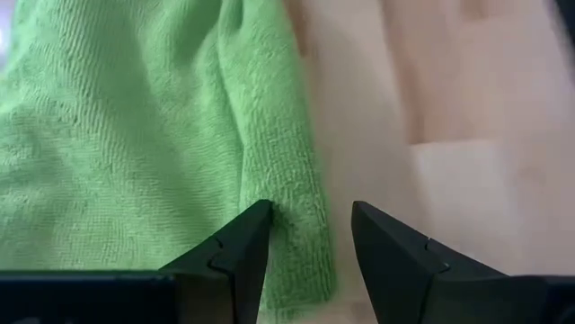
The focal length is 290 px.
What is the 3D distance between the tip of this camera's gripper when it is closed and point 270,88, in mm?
51

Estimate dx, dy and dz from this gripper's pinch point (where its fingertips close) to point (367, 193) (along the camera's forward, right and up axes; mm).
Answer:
(43, 31, 4)

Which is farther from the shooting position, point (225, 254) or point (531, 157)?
point (531, 157)

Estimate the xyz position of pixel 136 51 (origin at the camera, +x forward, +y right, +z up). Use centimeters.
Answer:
(14.9, -7.9, 5.8)

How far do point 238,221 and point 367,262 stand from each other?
4.2cm

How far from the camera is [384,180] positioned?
0.155 m

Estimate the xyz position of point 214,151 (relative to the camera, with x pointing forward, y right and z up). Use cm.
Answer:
(13.6, -3.5, 0.6)

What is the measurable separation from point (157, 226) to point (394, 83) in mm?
149

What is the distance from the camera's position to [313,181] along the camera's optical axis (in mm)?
107

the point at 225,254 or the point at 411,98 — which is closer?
the point at 225,254

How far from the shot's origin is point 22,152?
0.135 meters

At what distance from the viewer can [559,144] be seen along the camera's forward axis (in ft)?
0.517

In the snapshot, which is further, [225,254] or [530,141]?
[530,141]

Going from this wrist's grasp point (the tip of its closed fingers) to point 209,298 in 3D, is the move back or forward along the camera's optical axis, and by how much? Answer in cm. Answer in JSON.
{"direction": "back", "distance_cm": 6.2}

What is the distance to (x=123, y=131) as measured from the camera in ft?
0.453

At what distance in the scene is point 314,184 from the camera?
106 mm

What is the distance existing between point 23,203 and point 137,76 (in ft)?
0.260

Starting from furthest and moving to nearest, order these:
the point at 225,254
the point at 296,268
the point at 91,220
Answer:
the point at 91,220
the point at 296,268
the point at 225,254

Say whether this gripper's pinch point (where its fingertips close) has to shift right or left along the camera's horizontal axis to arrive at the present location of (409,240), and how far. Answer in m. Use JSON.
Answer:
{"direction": "right", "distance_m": 0.020}

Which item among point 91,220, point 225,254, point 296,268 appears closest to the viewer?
point 225,254

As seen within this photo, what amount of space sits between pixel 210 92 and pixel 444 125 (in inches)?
5.05

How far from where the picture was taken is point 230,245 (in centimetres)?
7.0

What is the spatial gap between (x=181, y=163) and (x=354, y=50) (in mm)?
121

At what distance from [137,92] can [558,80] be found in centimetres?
23.6

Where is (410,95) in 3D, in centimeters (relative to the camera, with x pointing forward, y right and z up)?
(16.9, 7.0, 4.0)

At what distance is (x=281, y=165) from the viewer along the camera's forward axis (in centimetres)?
10.7

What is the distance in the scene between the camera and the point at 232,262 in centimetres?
6.2
